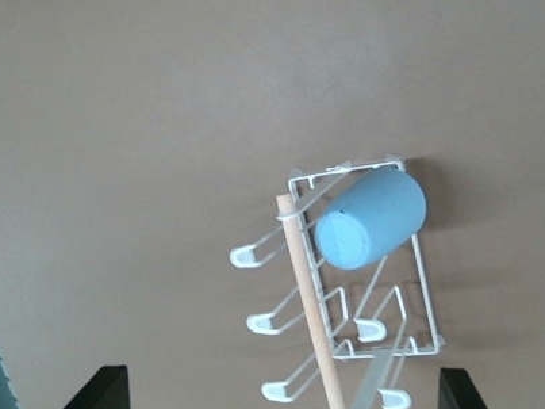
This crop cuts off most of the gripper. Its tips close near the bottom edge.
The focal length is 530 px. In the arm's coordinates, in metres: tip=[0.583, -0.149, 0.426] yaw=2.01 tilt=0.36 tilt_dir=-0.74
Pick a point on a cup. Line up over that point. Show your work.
Cup: at (368, 217)
Going straight down, the gripper lands at: (440, 172)
Offset right in the picture ≈ -0.041 m
Offset up in the picture ≈ -0.014 m
Picture right, in the arm's axes = (cos(yaw), sin(yaw)) = (cos(2.01), sin(2.01)) = (-0.425, 0.905)
Picture up, in the arm's axes = (-sin(yaw), cos(yaw)) = (-0.905, -0.425)
Move = offset right × picture right + offset up × picture up = -0.041 × (-0.425, 0.905) + (-0.014) × (-0.905, -0.425) = (0.030, -0.031) m
New position = tip + move = (0.583, -0.149) + (0.030, -0.031) = (0.613, -0.180) m
Length of the move = √(0.030² + (-0.031)²) = 0.043 m
Already lined up (within 0.02 m)? 0.043 ≥ 0.02, so no
